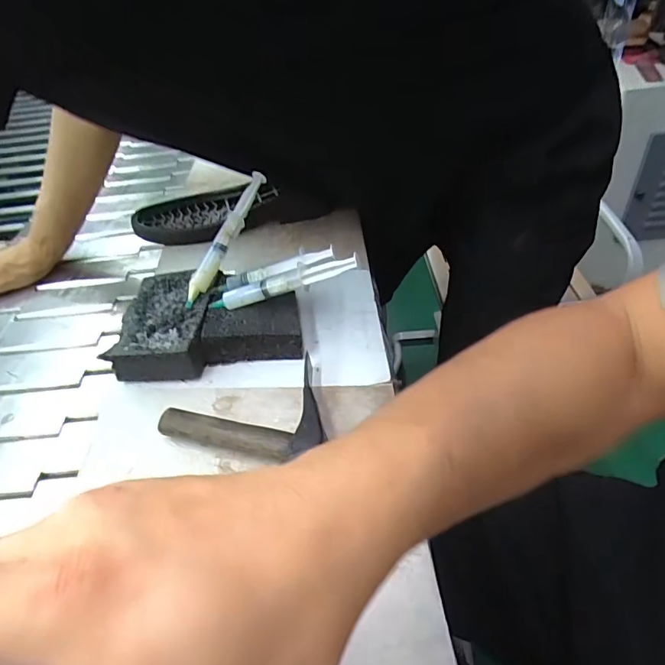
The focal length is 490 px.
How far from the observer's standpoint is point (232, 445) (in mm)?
369

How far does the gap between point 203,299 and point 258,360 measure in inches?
3.29

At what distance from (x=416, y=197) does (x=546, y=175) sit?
0.145 metres

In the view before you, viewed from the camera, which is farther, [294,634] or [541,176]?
[541,176]

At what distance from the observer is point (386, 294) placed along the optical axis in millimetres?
990

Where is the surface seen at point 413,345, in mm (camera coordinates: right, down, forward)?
(225, 37, 1358)

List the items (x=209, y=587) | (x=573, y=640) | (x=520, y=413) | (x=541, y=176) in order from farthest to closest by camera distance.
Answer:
1. (x=541, y=176)
2. (x=573, y=640)
3. (x=520, y=413)
4. (x=209, y=587)

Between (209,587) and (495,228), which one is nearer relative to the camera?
(209,587)

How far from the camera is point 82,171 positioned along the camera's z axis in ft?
2.132

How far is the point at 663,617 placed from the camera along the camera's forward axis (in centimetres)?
41.8

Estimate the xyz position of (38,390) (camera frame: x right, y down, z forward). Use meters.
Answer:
(-0.315, 0.062, 0.527)

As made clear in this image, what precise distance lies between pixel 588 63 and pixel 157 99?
0.460m

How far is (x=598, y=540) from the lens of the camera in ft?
1.461

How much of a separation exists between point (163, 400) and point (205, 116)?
0.255 meters

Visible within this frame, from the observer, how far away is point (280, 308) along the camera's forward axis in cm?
44.9

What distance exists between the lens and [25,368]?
21.81 inches

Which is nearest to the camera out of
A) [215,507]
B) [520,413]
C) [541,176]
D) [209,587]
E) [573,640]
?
[209,587]

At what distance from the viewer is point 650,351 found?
278 millimetres

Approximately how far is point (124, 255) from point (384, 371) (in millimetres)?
490

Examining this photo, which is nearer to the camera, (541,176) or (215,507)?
(215,507)

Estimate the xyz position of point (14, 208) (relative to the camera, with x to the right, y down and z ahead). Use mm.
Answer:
(-559, -219, 867)

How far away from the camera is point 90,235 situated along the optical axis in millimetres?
766

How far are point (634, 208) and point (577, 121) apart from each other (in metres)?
0.965
